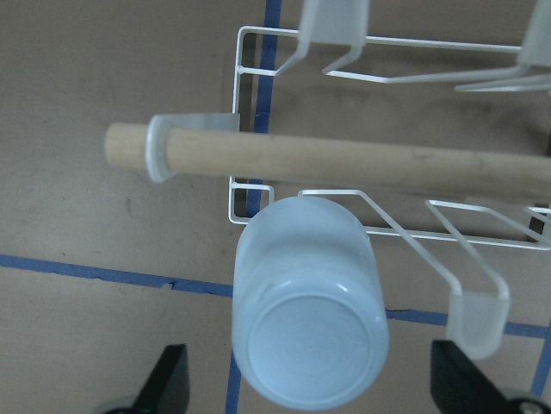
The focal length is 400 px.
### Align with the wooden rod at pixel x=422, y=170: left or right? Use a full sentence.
The wooden rod at pixel x=422, y=170 lies to the gripper's right.

